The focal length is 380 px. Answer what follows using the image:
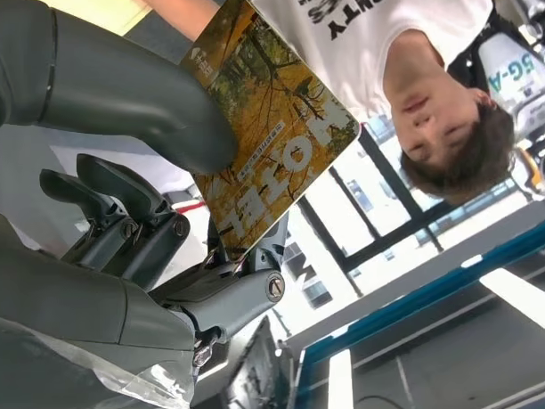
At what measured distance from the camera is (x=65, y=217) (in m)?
1.04

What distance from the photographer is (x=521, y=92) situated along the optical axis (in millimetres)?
1784

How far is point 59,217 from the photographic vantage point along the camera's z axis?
1.03m

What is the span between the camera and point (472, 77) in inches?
72.25

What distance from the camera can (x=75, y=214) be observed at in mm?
1083

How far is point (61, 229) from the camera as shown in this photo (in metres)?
1.01

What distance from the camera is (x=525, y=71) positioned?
1.78 m

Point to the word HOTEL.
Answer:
(296, 153)

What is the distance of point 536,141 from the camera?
1.90 m
